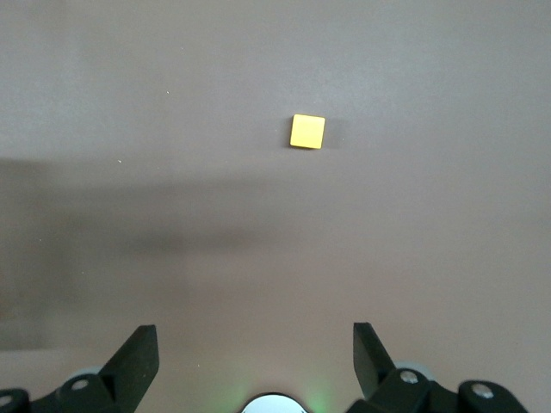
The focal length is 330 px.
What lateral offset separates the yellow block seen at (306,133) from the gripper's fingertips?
62 mm right.
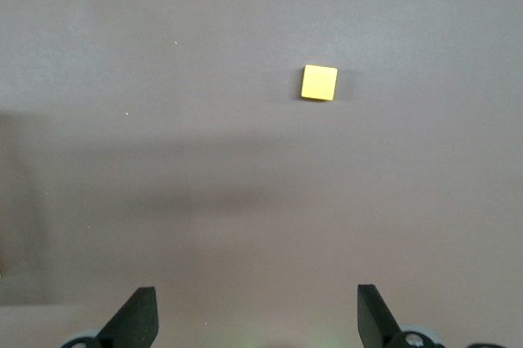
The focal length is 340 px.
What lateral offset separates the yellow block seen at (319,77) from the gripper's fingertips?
77 mm right.
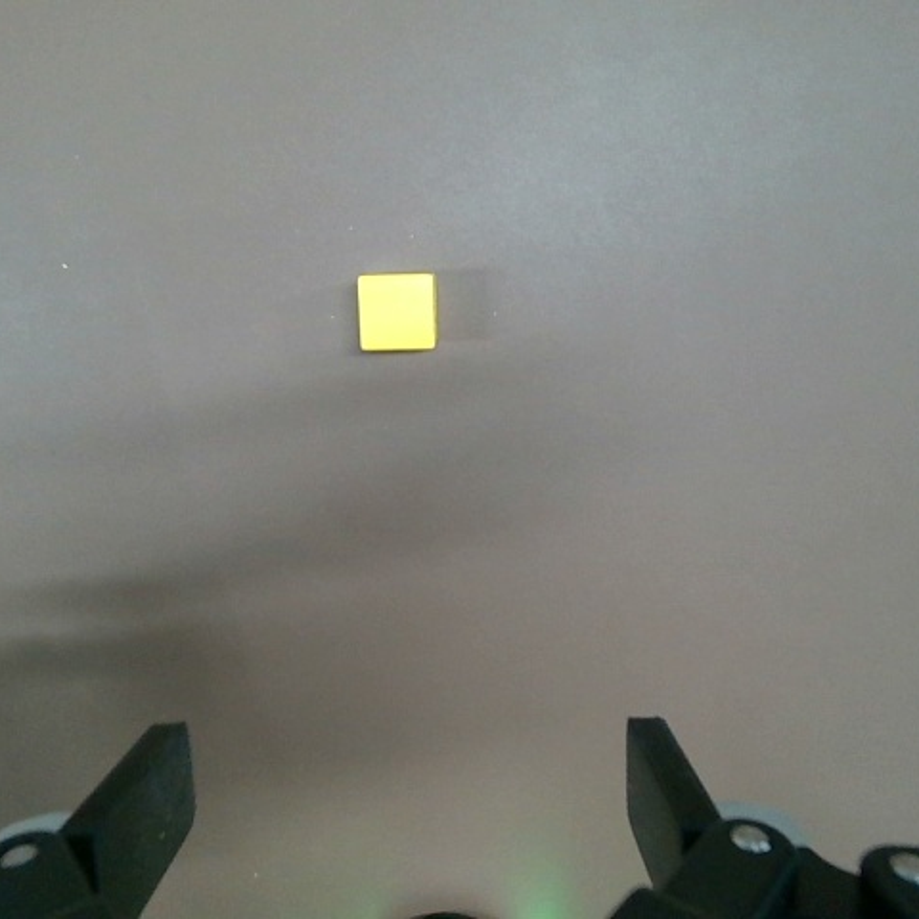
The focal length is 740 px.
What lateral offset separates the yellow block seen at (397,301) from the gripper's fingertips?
27 mm left.
